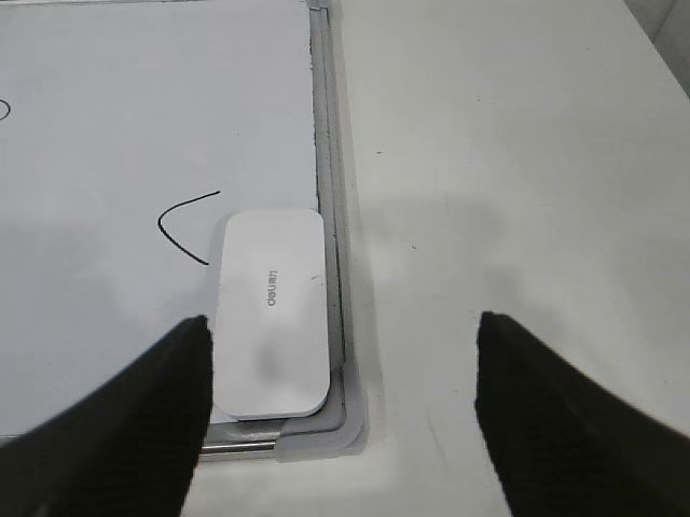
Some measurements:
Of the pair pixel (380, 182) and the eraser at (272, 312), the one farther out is pixel (380, 182).
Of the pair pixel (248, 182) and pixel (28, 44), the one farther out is pixel (28, 44).
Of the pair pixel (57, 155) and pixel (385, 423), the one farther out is pixel (57, 155).
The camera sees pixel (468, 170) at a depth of 0.41 m.
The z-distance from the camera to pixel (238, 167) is 0.40 m.
